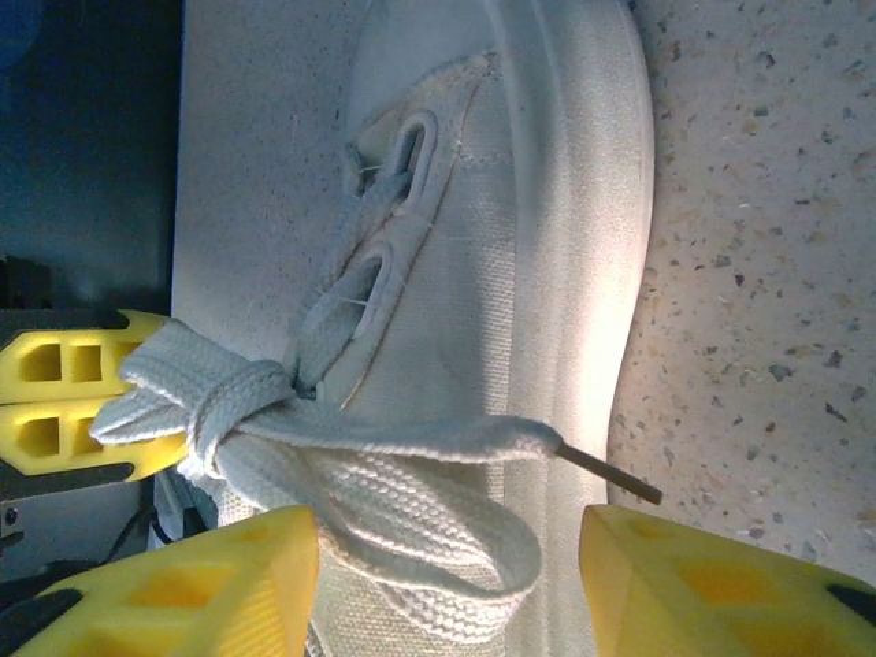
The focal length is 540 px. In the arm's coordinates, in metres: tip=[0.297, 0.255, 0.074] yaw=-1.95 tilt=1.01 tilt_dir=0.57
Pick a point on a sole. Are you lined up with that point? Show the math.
Sole: at (602, 205)
Going straight down, the gripper lands at: (654, 480)
Gap right in the image ≈ 0.005 m, ignoring height (the point only appears left of the landing spot because of the viewpoint)
Gap up in the image ≈ 0.063 m
Image right, in the arm's axes = (cos(yaw), sin(yaw)) = (cos(-1.95), sin(-1.95)) = (-0.370, -0.929)
Image up, in the arm's axes = (-sin(yaw), cos(yaw)) = (0.929, -0.370)
Move = gap right × image right + gap up × image up = 0.005 × (-0.370, -0.929) + 0.063 × (0.929, -0.370) = (0.057, -0.028) m
Target = tip + move = (0.297, 0.255) + (0.057, -0.028) = (0.354, 0.227) m
Length of the move = √(0.057² + (-0.028)²) = 0.064 m
Lined up (within 0.02 m)? 0.064 ≥ 0.02, so no
